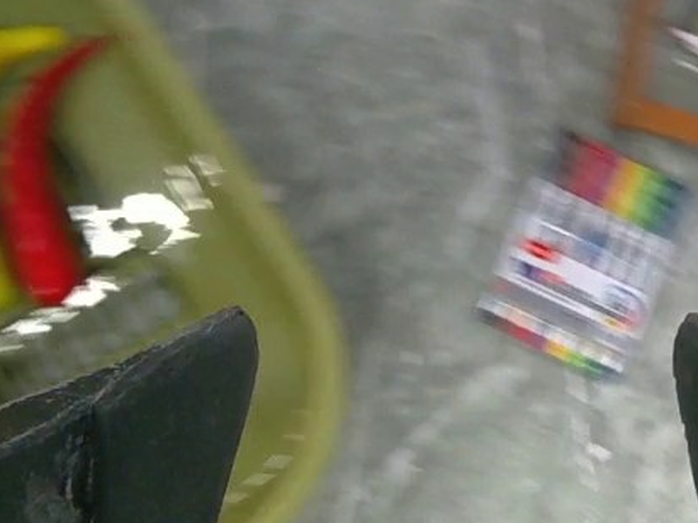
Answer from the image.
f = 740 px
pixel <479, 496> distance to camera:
432 mm.
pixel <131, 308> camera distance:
438 mm.
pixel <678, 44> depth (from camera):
471 mm.
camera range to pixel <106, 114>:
459 mm.
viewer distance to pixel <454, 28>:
489 mm.
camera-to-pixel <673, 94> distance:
472 mm.
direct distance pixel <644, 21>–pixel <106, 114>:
339 mm.
